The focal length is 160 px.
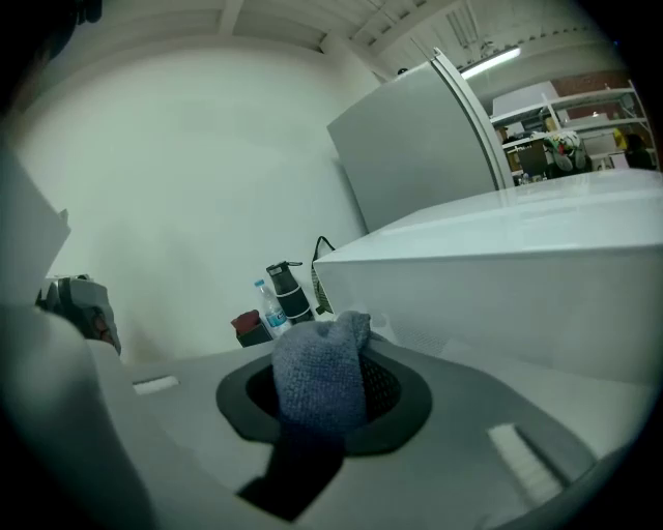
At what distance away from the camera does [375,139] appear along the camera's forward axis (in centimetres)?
48.6

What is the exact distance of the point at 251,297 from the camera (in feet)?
1.649

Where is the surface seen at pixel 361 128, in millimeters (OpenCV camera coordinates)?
(123, -518, 497)

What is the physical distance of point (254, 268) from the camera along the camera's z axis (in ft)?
1.705

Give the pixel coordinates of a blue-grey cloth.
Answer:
[319,374]

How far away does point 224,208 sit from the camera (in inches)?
18.65

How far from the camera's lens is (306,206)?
2.116 ft

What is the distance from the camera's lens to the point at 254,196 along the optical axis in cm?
53.2

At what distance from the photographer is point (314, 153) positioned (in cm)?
68.6

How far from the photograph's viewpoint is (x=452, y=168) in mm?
379

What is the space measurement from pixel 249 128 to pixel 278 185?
1.039ft

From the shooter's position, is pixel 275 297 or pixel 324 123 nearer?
pixel 275 297

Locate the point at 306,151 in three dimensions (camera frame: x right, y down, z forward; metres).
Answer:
(-0.113, -0.531, 0.661)

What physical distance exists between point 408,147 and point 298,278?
63.1 cm

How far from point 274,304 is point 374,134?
72.4 cm

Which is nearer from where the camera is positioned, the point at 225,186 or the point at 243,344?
the point at 243,344

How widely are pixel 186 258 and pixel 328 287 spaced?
0.506m

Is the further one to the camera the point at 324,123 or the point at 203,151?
the point at 324,123
